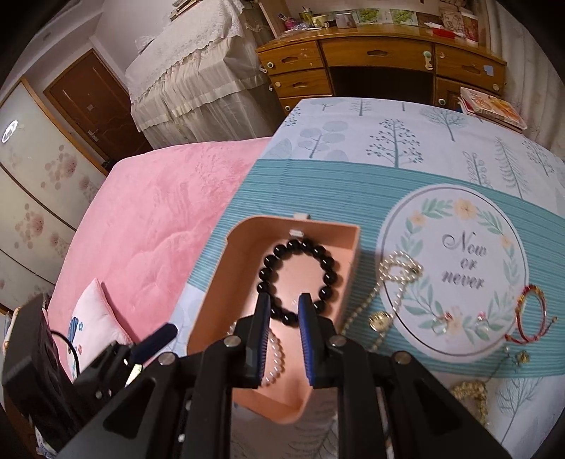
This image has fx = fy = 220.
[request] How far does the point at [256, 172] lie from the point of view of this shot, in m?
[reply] Roughly 0.336 metres.
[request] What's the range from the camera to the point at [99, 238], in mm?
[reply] 811 millimetres or so.
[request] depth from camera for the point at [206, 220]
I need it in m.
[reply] I'd say 0.520 metres.
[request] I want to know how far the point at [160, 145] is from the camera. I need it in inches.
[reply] Depth: 67.9 inches.
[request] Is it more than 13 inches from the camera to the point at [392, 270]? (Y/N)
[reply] N
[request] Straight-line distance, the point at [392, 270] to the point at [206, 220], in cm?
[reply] It comes to 45.3 centimetres.
